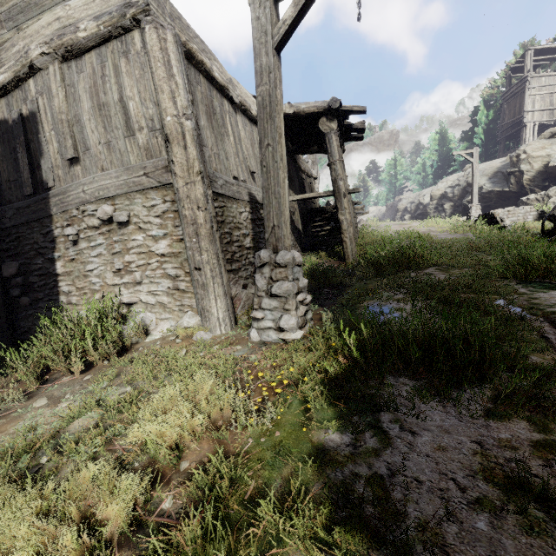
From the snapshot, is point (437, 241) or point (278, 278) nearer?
point (278, 278)

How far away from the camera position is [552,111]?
23.5 m

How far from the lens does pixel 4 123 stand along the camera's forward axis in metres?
5.40

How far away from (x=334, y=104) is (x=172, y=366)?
8.37 meters

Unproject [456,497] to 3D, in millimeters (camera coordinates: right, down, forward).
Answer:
(962, 1182, 1498)

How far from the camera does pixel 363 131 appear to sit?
1086 centimetres

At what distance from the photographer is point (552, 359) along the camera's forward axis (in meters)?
2.67

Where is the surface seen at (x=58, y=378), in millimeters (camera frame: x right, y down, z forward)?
(-2867, 1311, 3633)

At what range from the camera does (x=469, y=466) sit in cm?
167

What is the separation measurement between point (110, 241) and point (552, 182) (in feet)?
81.3

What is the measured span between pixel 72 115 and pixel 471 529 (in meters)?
6.95

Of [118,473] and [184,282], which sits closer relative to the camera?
[118,473]

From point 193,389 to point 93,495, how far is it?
1061 millimetres

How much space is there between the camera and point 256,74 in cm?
375

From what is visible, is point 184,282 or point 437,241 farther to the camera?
point 437,241

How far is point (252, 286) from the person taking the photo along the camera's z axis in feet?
19.9

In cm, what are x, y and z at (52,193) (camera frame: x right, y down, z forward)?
(-415, -156, 511)

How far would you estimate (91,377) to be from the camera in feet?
11.4

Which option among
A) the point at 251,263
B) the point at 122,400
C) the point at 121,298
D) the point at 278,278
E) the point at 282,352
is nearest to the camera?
the point at 122,400

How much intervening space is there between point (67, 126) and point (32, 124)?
0.94 meters

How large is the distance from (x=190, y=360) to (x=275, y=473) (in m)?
1.80

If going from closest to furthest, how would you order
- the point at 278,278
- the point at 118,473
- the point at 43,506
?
the point at 43,506
the point at 118,473
the point at 278,278

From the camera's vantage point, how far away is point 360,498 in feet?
5.14
